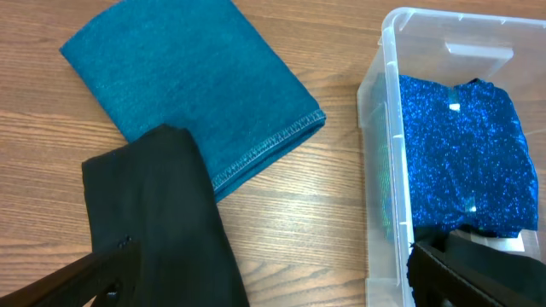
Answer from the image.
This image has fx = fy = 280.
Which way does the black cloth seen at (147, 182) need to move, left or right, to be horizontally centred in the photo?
right

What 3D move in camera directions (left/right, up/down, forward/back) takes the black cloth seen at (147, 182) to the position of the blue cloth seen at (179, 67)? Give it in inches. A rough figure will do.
right: 0 inches, up: 6 inches, forward: 3 inches

